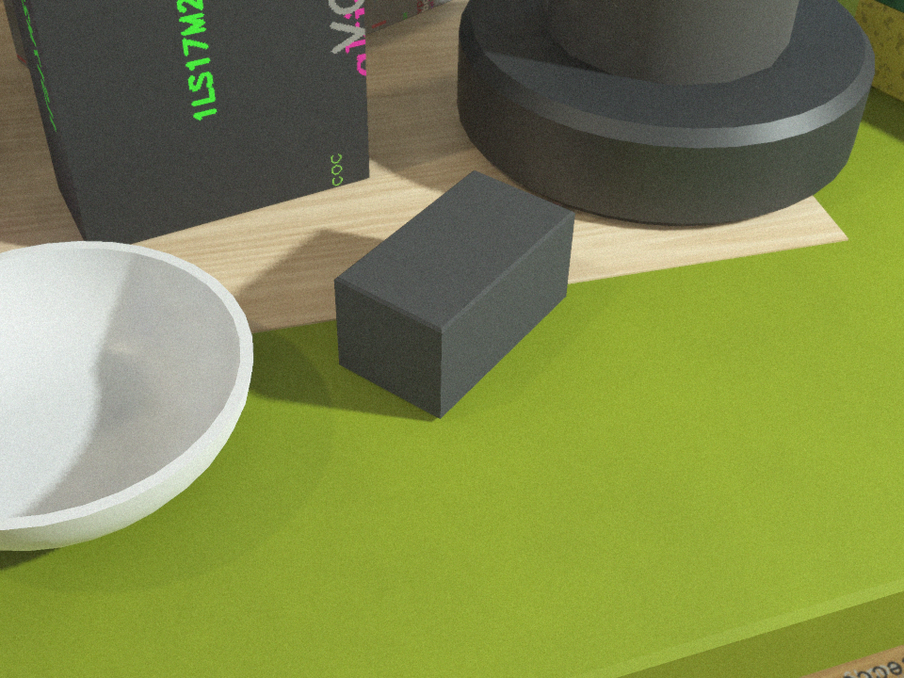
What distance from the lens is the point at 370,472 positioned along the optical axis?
29.0 centimetres

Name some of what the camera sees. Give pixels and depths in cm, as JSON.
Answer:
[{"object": "box", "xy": [453, 291], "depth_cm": 29.2}]

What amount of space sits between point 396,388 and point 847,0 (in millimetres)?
290

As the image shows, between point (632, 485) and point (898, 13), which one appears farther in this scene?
point (898, 13)

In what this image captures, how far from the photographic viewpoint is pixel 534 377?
1.035 ft

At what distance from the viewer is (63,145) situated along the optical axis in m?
0.325

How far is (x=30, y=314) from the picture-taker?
0.308 meters

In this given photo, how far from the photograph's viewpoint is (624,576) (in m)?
0.268

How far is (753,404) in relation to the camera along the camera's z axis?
30.9cm

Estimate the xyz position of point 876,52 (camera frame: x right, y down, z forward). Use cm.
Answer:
(15.0, -10.2, 42.0)

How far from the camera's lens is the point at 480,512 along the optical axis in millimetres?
281

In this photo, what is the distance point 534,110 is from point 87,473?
0.166 metres

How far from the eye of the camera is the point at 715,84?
1.182 feet

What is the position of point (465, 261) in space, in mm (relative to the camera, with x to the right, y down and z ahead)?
(3, -20, 301)

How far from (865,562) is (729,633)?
40 mm

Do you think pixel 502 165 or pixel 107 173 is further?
pixel 502 165

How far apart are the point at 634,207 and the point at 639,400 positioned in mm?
74

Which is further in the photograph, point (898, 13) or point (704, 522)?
point (898, 13)
